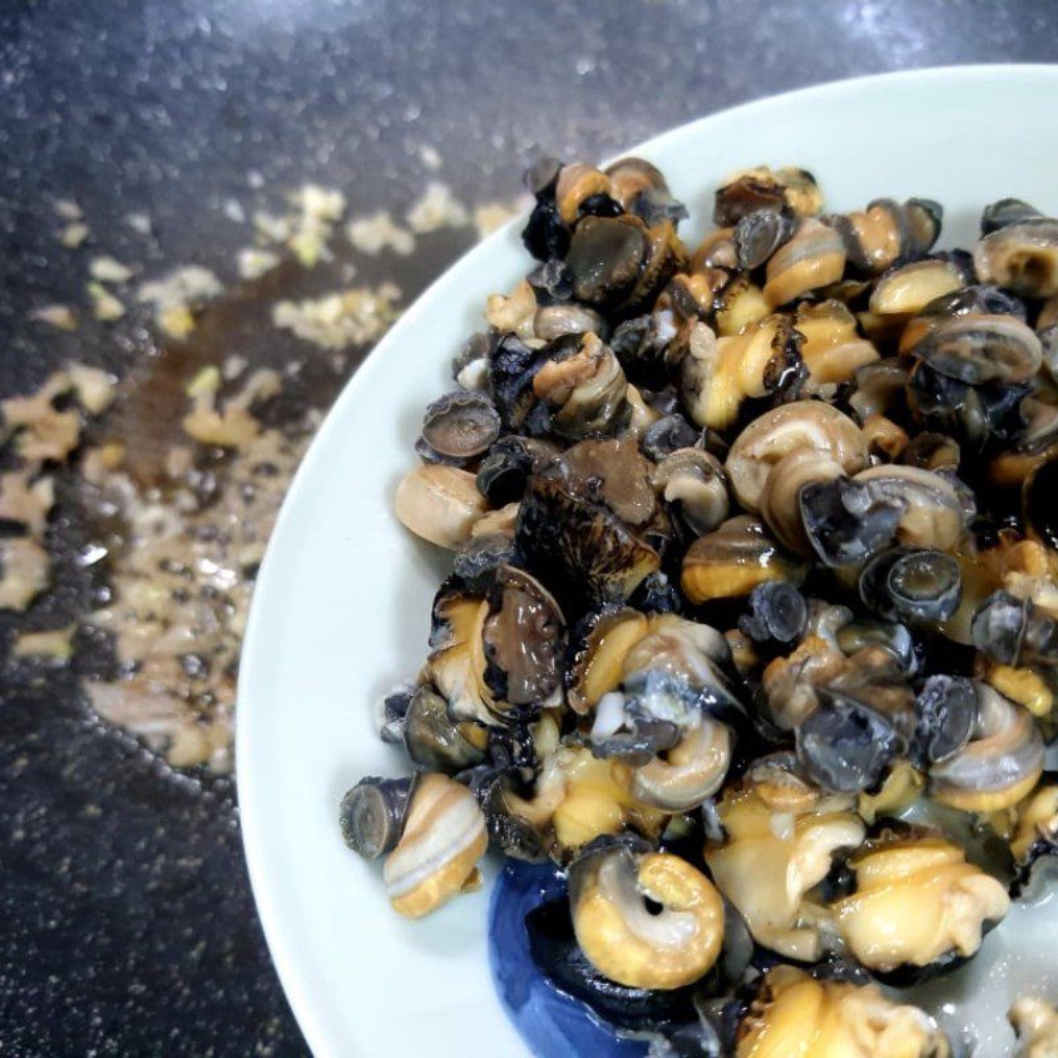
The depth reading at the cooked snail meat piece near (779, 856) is 25.6 centimeters.
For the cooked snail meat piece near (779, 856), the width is 2.4 centimeters.
